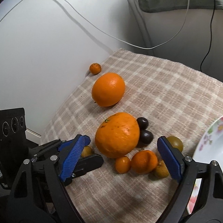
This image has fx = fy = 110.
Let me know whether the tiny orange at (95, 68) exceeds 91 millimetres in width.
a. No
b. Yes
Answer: a. No
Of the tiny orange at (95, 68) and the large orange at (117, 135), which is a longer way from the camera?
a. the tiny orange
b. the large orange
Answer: a. the tiny orange
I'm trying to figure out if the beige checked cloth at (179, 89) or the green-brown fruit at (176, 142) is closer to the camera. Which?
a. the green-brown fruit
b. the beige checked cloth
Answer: a. the green-brown fruit
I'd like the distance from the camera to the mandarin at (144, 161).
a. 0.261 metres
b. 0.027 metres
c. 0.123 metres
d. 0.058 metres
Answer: c. 0.123 metres
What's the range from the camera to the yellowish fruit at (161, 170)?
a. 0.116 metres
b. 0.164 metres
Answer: a. 0.116 metres
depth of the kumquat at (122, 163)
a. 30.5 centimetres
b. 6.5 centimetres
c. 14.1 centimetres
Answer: c. 14.1 centimetres
